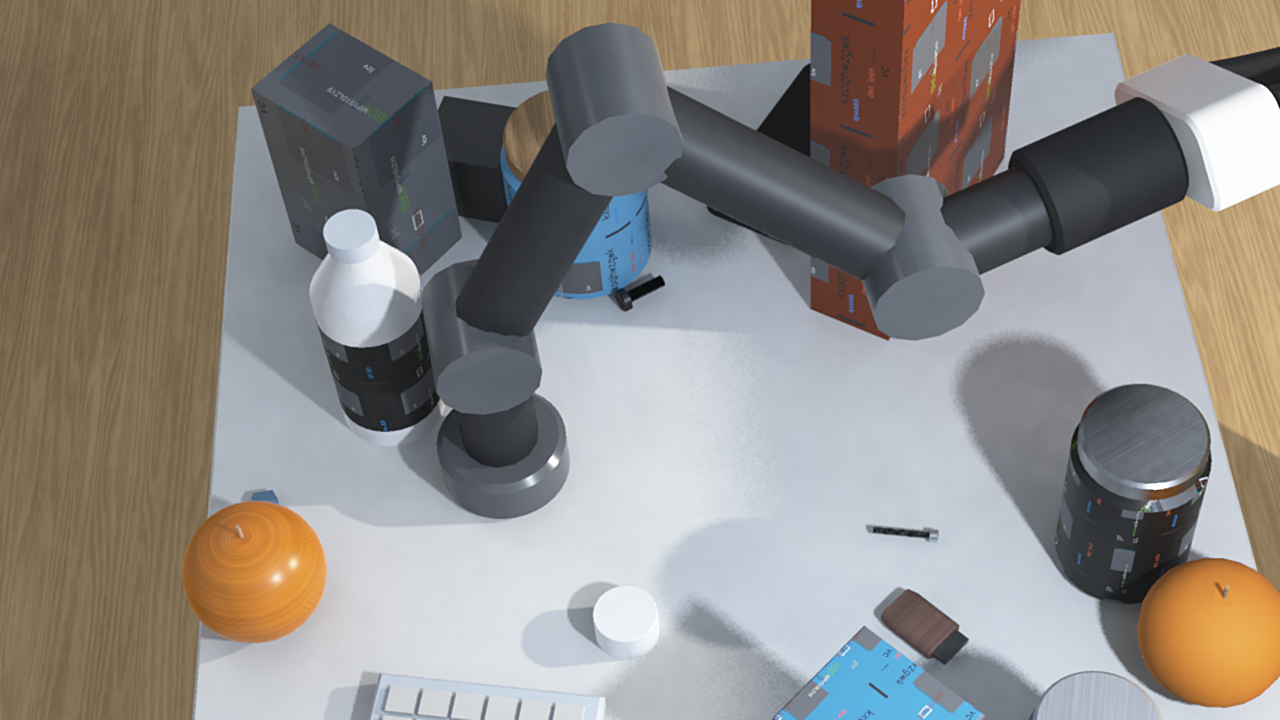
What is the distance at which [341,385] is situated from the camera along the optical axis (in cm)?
131.6

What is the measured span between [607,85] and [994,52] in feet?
1.164

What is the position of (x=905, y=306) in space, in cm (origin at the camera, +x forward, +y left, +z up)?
(113.2, -13.8, 2.8)

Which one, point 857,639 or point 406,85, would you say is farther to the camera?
point 406,85

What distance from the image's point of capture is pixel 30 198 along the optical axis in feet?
7.928

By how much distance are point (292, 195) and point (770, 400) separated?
1.102 feet

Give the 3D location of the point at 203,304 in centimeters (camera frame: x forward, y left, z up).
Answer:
(230.9, 46.2, 5.9)

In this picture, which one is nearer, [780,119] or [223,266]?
[780,119]

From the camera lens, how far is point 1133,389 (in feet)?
3.914

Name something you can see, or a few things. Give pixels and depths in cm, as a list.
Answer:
- box (358, 146): 130.3 cm
- cylinder (626, 622): 124.0 cm

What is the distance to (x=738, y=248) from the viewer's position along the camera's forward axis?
1429 mm

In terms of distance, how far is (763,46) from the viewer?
248.8 centimetres

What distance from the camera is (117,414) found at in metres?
2.228

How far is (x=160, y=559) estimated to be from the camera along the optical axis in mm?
2119

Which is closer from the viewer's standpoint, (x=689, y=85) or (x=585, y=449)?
(x=585, y=449)

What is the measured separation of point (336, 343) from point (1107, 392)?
0.442 m

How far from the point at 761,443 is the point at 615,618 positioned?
160 millimetres

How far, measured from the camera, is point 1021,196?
1.136 m
